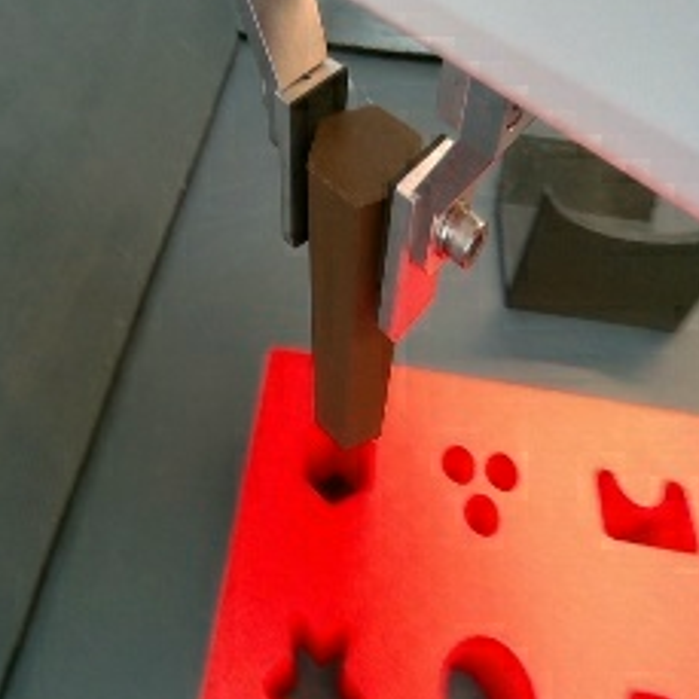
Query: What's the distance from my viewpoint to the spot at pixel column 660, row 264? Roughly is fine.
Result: Close to 302 millimetres.
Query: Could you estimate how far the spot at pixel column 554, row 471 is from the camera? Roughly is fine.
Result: About 228 millimetres from the camera.
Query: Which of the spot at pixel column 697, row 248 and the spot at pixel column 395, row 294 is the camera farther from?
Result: The spot at pixel column 697, row 248 is farther.
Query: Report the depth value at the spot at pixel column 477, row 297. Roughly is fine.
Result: Roughly 342 millimetres from the viewpoint.
